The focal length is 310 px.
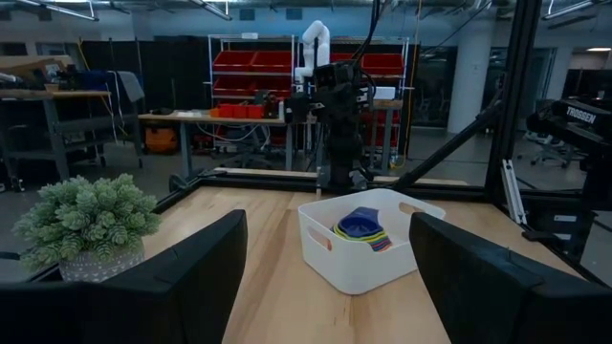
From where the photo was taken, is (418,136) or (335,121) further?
(418,136)

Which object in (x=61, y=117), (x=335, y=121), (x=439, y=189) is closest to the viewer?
(x=335, y=121)

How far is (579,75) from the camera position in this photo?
4.512 meters

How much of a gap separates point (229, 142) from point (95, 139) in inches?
59.95

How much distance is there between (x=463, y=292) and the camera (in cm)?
7.9

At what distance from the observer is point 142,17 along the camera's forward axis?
15.060 ft

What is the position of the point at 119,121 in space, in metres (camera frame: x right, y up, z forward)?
(-2.283, 0.642, 3.708)

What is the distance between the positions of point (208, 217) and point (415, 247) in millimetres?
572

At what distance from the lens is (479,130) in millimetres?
728

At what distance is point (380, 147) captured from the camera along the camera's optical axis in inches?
137.09

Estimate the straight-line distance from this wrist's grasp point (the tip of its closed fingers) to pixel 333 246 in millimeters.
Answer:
295

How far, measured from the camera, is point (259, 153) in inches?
155.63

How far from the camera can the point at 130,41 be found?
4.338m

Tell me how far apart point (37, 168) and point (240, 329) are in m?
4.300

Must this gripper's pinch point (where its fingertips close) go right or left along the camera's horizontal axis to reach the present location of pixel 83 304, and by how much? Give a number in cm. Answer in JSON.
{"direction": "left", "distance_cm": 3.7}

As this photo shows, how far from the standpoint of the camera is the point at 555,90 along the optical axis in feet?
15.054

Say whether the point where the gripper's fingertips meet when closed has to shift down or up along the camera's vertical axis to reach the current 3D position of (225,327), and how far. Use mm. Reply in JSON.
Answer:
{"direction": "down", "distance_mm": 23}

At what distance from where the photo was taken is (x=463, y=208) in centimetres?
70.7

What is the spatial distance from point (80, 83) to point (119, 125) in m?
0.611

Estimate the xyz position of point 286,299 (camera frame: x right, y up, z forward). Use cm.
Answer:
(-2.8, -15.7, 38.9)

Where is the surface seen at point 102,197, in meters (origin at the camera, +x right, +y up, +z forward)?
(-0.244, -0.027, 0.364)

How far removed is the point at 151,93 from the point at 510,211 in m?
4.637

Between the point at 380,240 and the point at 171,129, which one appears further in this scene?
the point at 171,129

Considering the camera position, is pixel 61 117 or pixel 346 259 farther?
pixel 61 117

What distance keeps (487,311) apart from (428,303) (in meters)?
0.361

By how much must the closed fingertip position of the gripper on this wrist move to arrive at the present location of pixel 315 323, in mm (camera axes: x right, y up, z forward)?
(-2, -150, 241)

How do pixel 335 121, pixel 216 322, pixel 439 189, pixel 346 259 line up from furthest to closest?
pixel 439 189 → pixel 335 121 → pixel 346 259 → pixel 216 322
